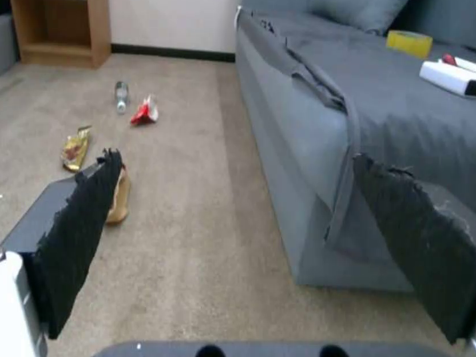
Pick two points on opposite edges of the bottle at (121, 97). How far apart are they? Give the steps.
True size ≈ 13.0 cm
Edges: (121, 81), (122, 113)
Size in the image = √((122 - 121)² + (113 - 81)²) = 32 px
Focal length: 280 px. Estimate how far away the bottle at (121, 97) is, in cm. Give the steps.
Depth = focal length · true size / size in the image = 280 · 13.0 / 32 = 113.8 cm
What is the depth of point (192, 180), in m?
0.86
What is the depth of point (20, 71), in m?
1.42
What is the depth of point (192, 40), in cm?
185.5
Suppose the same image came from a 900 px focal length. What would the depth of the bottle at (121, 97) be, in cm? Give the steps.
Depth = focal length · true size / size in the image = 900 · 13.0 / 32 = 365.6 cm
